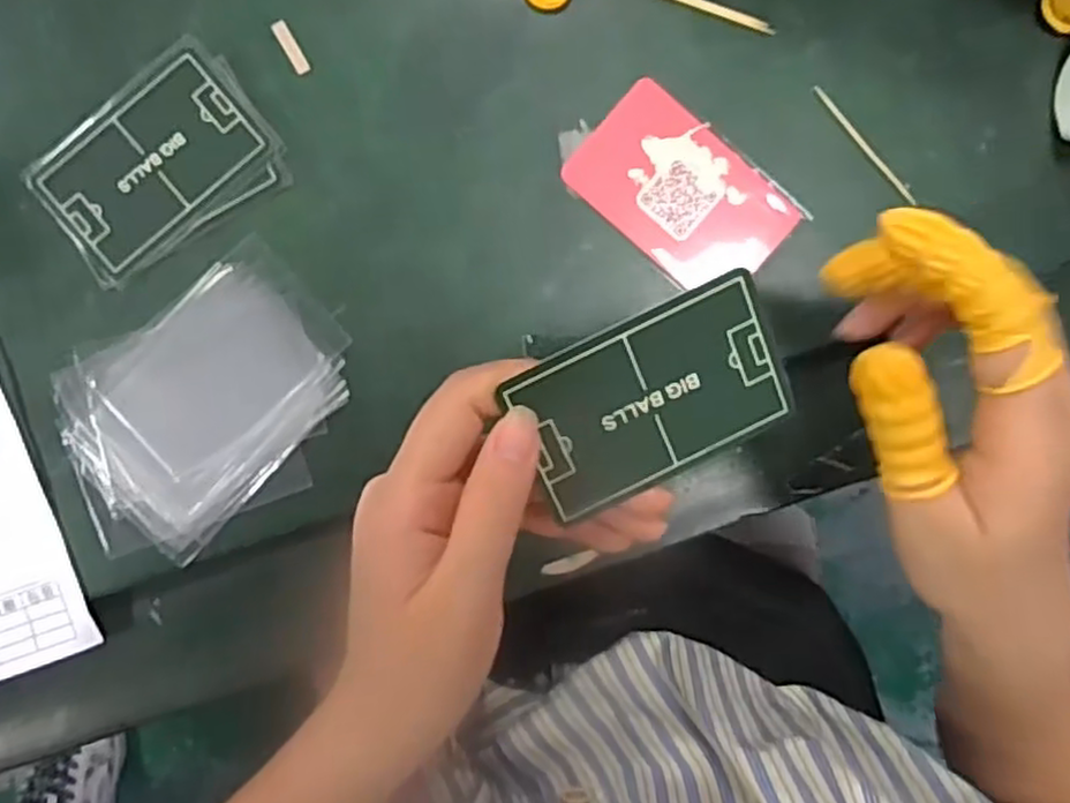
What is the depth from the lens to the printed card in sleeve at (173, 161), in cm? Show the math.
Edge pixels: (67, 237), (250, 101)
Actual size parallel to the image plane ≈ 9.1 cm
Apparent size = √((250 - 67)² + (237 - 101)²) = 228 px
Focal length ≈ 800 px
Depth = focal length · actual size / apparent size = 800 · 9.1 / 228 = 31.9 cm
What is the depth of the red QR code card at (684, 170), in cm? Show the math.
Edge pixels: (601, 121), (763, 264)
Actual size parallel to the image plane ≈ 8.7 cm
Apparent size = √((763 - 601)² + (264 - 121)²) = 216 px
Depth = focal length · actual size / apparent size = 800 · 8.7 / 216 = 32.2 cm
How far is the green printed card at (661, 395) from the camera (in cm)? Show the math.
Edge pixels: (538, 467), (775, 350)
Actual size parallel to the image plane ≈ 8.1 cm
Apparent size = √((775 - 538)² + (467 - 350)²) = 264 px
Depth = focal length · actual size / apparent size = 800 · 8.1 / 264 = 24.5 cm
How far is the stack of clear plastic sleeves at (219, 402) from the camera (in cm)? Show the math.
Edge pixels: (88, 514), (347, 335)
Actual size parallel to the image plane ≈ 12.5 cm
Apparent size = √((347 - 88)² + (514 - 335)²) = 315 px
Depth = focal length · actual size / apparent size = 800 · 12.5 / 315 = 31.7 cm
